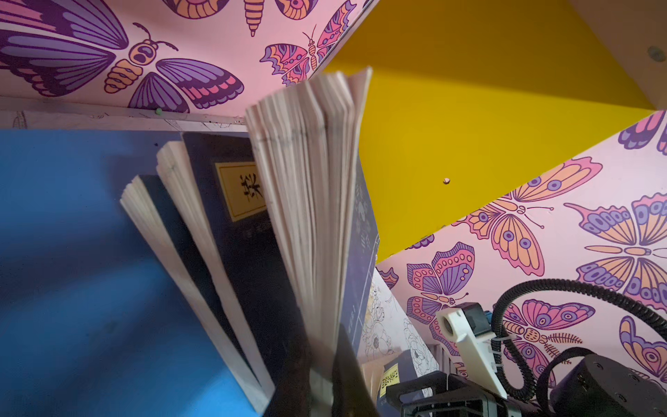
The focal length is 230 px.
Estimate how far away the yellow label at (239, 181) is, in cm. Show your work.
True size ≈ 2.7 cm
Edge pixels: (234, 162), (250, 215)
Size in pixels = √((250 - 234)² + (215 - 162)²) = 55 px
Distance from the camera = focal length · true size / size in pixels = 230 · 2.7 / 55 = 11.3 cm
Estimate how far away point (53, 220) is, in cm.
10.9
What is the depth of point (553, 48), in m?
0.169
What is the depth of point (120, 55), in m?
0.296
